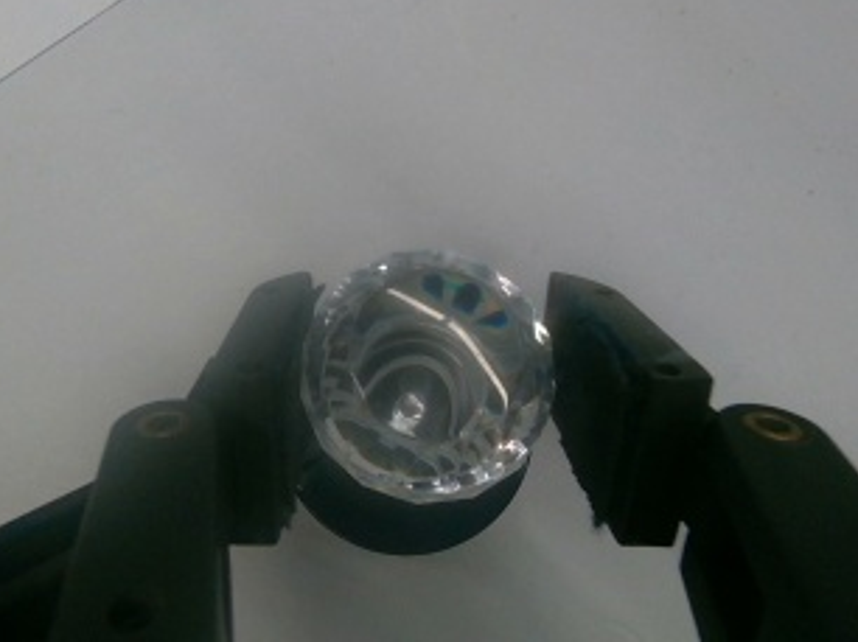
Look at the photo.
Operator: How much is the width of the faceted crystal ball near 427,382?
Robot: 36 millimetres
